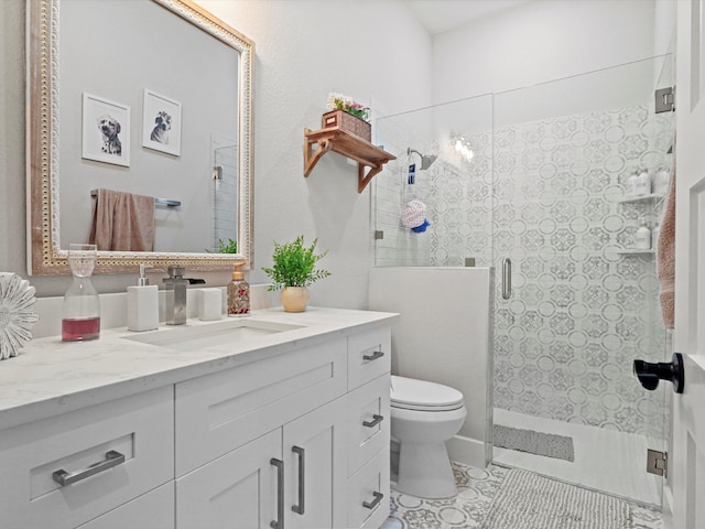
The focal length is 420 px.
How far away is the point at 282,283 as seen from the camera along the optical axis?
1.74 metres

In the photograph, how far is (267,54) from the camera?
5.85ft

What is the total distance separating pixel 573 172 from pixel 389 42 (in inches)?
58.1

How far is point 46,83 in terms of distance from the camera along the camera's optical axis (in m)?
1.08

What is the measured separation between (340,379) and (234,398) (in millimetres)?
432

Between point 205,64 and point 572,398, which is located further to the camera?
point 572,398

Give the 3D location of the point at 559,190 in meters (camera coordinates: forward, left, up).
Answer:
(2.35, -1.17, 0.42)

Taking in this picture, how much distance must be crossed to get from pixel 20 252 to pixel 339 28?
193cm

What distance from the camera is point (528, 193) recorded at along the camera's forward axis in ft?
7.88

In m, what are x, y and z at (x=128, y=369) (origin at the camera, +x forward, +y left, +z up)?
(0.77, 0.41, -0.19)

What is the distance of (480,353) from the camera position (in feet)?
7.09

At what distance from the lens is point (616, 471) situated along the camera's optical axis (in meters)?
2.06

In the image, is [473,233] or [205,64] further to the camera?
[473,233]

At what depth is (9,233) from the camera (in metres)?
1.02

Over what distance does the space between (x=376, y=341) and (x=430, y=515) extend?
855 mm

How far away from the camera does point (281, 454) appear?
106 cm

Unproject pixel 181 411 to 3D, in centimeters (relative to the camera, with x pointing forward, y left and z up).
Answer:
(81, 33, -29)

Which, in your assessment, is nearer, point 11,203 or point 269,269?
point 11,203

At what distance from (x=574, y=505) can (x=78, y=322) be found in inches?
80.7

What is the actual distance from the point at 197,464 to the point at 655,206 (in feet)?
7.83

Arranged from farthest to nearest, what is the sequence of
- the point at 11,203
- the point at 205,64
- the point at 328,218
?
the point at 328,218
the point at 205,64
the point at 11,203

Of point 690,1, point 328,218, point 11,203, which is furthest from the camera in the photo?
point 328,218

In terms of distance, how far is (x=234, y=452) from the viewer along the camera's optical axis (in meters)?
0.93
